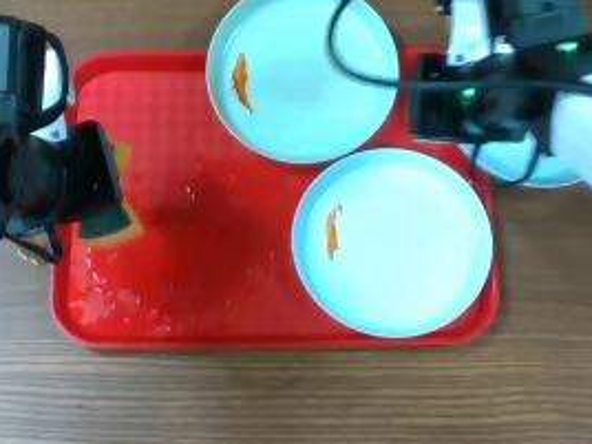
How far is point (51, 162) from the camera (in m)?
0.70
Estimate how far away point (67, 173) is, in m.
0.72
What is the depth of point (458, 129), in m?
0.80
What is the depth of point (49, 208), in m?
0.72
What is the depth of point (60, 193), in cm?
71.9
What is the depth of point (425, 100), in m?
0.79
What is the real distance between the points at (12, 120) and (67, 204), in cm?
12.0
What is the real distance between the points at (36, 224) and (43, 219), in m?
0.006
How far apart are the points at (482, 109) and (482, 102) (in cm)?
0.6
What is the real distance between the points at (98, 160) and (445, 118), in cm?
27.2
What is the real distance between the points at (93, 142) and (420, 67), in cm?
26.1
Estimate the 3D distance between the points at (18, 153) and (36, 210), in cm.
11.4
